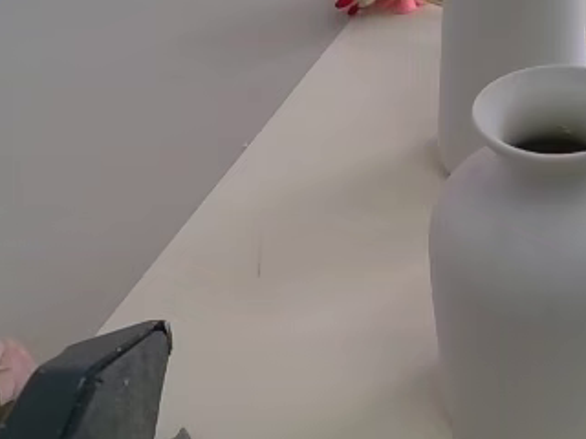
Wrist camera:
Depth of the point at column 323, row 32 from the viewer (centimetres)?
56.5 cm.

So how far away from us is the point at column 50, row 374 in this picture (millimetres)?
77 mm.

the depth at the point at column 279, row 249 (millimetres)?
393 mm.

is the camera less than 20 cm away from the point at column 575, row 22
Nope.

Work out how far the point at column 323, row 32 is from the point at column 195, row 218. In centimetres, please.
21.2 cm.

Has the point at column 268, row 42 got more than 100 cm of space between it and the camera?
Nope.

